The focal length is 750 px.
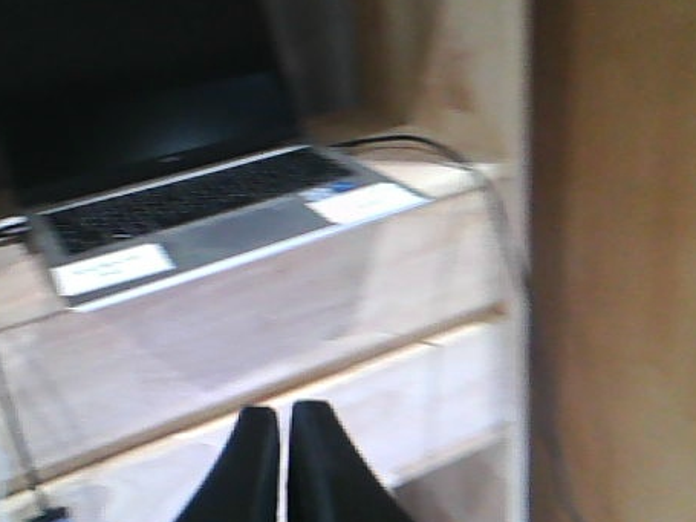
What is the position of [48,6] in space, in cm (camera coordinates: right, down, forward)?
(-29.2, -24.7, 72.3)

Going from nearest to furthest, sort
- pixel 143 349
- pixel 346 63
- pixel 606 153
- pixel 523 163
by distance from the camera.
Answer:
pixel 143 349 < pixel 523 163 < pixel 606 153 < pixel 346 63

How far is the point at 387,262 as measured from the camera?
72.1 cm

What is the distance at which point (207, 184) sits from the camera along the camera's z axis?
0.722 meters

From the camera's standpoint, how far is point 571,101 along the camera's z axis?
0.838 meters

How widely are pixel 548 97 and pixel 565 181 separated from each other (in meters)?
0.096

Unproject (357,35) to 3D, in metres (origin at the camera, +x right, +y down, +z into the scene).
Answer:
(0.011, -0.275, 0.938)

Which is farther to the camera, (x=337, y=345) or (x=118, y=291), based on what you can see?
(x=337, y=345)

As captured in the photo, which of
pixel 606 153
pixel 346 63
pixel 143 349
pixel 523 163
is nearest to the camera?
pixel 143 349

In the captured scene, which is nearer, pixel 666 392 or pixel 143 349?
pixel 143 349

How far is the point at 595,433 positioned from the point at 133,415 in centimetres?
60.1

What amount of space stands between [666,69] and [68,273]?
0.563m

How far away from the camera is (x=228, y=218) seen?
0.645 metres

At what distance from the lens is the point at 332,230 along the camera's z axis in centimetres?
61.0

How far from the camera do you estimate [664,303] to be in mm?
820

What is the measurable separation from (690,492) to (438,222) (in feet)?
1.430

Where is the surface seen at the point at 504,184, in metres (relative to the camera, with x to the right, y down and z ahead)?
(0.150, -0.074, 0.752)

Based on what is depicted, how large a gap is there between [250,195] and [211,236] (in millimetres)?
87

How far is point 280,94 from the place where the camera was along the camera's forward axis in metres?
0.822

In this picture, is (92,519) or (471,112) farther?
(471,112)

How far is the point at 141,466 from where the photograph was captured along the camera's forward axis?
2.163 feet

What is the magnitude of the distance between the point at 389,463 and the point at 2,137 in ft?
1.665

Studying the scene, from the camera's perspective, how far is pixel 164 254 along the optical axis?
0.591m
